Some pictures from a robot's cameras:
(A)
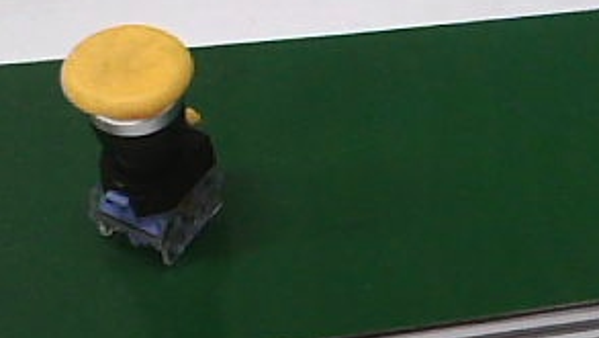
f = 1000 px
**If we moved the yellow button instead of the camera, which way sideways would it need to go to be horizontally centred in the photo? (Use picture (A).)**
right

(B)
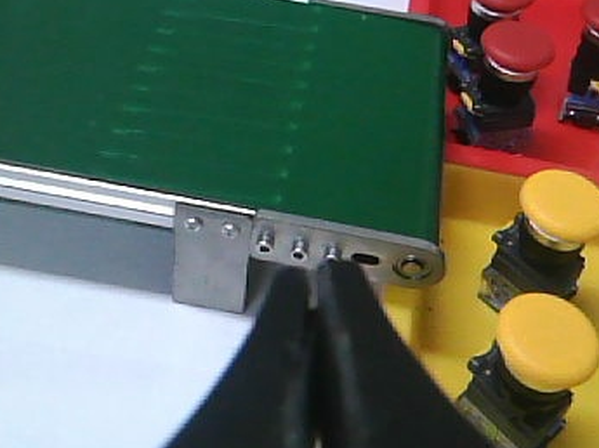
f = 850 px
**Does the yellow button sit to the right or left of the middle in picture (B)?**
right

